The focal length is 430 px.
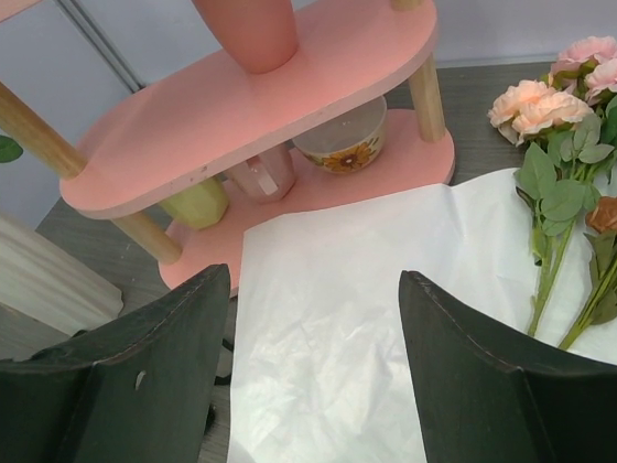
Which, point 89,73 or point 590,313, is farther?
point 89,73

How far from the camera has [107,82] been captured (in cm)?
92.0

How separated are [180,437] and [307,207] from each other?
42.0 cm

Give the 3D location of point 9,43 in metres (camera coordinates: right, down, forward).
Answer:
(-0.520, -0.327, 0.755)

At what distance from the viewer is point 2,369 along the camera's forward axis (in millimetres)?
46

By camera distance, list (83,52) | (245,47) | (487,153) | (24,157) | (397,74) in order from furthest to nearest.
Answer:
1. (83,52)
2. (24,157)
3. (487,153)
4. (245,47)
5. (397,74)

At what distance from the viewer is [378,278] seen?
444 millimetres

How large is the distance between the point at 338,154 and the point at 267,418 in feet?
0.895

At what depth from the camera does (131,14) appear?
81.0 centimetres

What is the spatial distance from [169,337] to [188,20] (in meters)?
0.810

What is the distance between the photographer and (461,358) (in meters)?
0.085

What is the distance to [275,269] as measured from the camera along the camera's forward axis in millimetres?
480

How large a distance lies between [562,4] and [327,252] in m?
0.432

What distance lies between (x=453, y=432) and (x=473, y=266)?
36.1 centimetres

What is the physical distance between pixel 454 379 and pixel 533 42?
0.632 meters

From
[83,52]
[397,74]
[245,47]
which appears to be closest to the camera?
[397,74]

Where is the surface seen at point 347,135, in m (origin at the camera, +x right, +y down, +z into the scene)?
(0.044, -0.107, 0.479)

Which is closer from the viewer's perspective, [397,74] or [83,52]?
[397,74]

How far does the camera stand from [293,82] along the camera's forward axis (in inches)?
15.02

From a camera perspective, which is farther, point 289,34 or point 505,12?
point 505,12

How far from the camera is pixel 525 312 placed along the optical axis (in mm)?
384

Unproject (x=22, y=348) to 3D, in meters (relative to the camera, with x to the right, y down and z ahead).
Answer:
(-0.393, 0.161, 0.599)

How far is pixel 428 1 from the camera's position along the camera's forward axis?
37.9 centimetres
